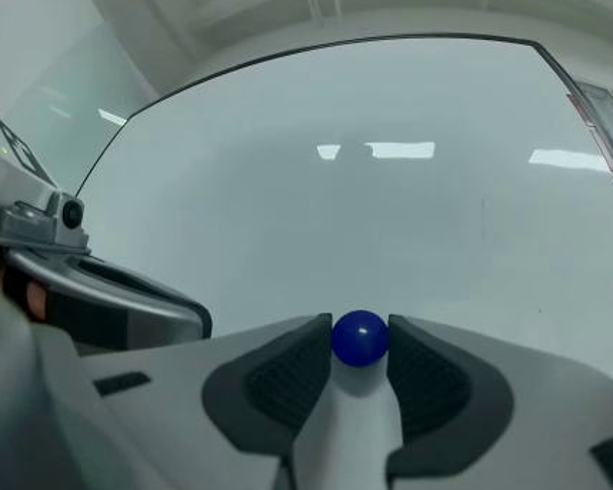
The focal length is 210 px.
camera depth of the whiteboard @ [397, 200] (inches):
5.5
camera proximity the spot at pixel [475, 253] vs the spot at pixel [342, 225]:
spot at pixel [475, 253]
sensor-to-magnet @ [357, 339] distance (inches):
4.1
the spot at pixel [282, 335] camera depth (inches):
3.5
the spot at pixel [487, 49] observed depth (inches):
6.1
